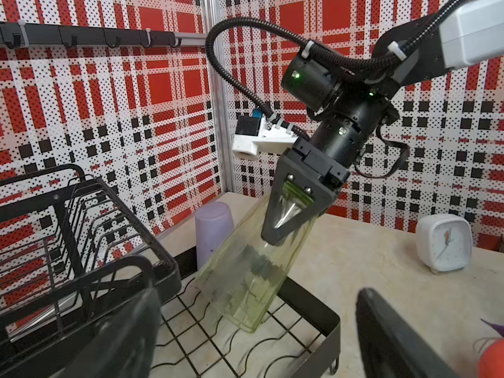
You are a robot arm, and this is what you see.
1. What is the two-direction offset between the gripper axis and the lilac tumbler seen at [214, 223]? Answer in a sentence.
To center the lilac tumbler seen at [214, 223] on the tool axis, the gripper moves 6.7cm to the left and 22.0cm down.
